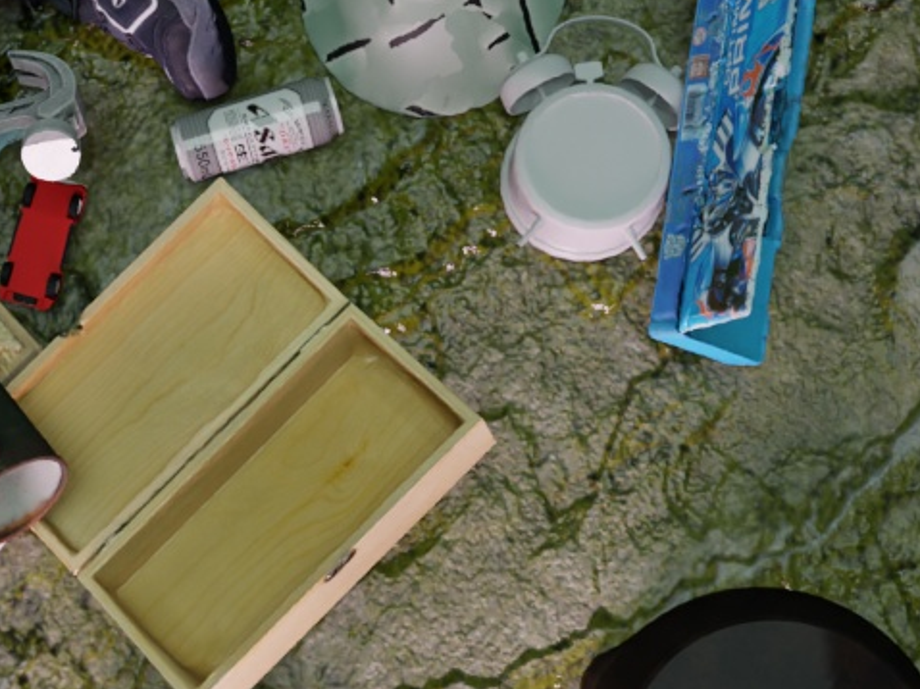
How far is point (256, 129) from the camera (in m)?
1.123
